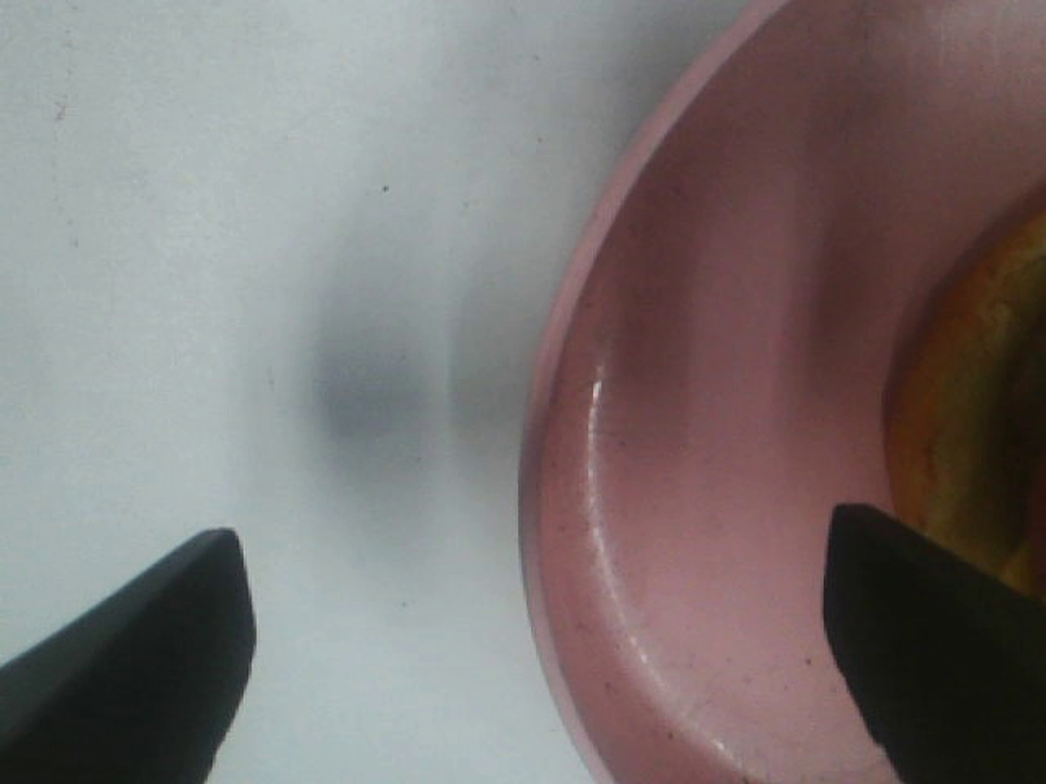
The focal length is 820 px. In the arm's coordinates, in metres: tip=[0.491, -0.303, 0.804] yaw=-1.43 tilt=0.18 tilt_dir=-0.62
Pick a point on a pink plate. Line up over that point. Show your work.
Pink plate: at (719, 410)
Going straight down, the gripper lands at: (497, 484)
Offset right in the image ~ 0.040 m
Offset up in the image ~ 0.014 m
Image right, in the arm's axes = (cos(yaw), sin(yaw)) = (cos(-1.43), sin(-1.43)) = (0.140, -0.990)
Image up, in the arm's axes = (-sin(yaw), cos(yaw)) = (0.990, 0.140)
Move = offset right * image right + offset up * image up = 0.040 * (0.140, -0.990) + 0.014 * (0.990, 0.140) = (0.019, -0.038) m
Goal = tip + move = (0.491, -0.303) + (0.019, -0.038) = (0.510, -0.341) m
Distance to move = sqrt(0.019**2 + (-0.038)**2) = 0.042 m
Lined up before the move (within 0.02 m)? 0.042 >= 0.02, so no
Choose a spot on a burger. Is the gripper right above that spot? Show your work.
Burger: at (981, 410)
Going straight down, the gripper lands at: (497, 484)
Offset right in the image ~ 0.085 m
Offset up in the image ~ 0.016 m
Image right, in the arm's axes = (cos(yaw), sin(yaw)) = (cos(-1.43), sin(-1.43)) = (0.140, -0.990)
Image up, in the arm's axes = (-sin(yaw), cos(yaw)) = (0.990, 0.140)
Move = offset right * image right + offset up * image up = 0.085 * (0.140, -0.990) + 0.016 * (0.990, 0.140) = (0.028, -0.082) m
Goal = tip + move = (0.491, -0.303) + (0.028, -0.082) = (0.519, -0.385) m
Distance to move = sqrt(0.028**2 + (-0.082)**2) = 0.087 m
Lined up (within 0.02 m)? 0.087 >= 0.02, so no
